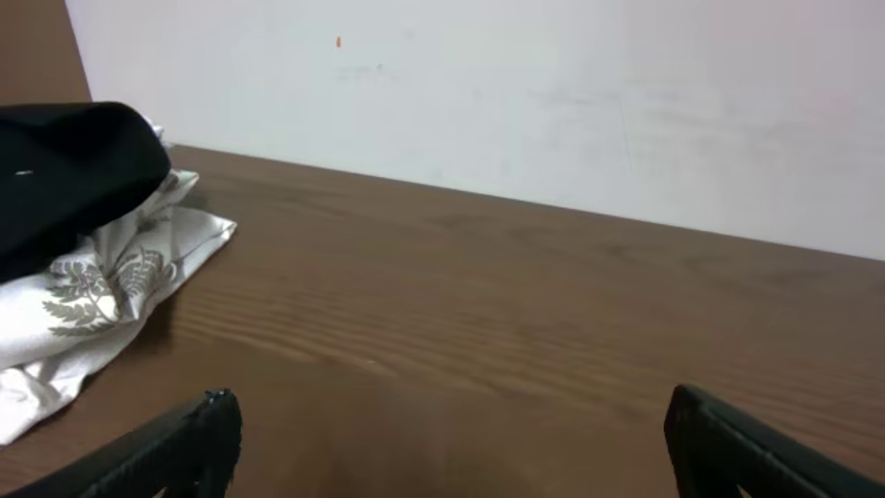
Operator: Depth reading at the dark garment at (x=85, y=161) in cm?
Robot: That's 28.1 cm.
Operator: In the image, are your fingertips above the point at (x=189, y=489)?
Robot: Yes.
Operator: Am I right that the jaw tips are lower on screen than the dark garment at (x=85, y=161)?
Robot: Yes.
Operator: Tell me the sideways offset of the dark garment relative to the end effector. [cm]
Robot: Probably 22.8 cm left.
